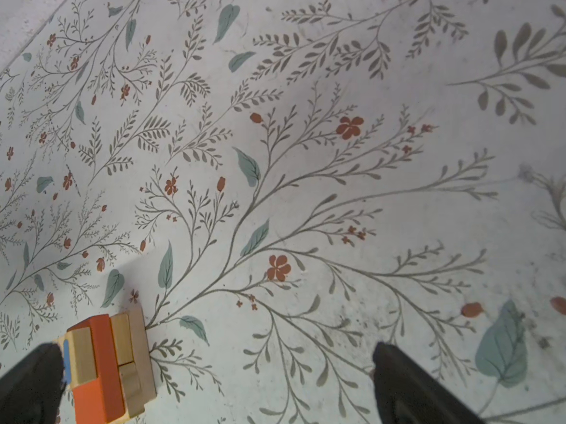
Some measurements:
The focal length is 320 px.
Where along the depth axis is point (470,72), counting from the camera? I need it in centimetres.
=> 18.2
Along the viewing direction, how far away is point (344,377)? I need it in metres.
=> 0.188
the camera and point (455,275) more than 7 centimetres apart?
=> Yes
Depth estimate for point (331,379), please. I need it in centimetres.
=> 19.0
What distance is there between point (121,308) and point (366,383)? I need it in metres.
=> 0.184
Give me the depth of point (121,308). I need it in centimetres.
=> 25.1
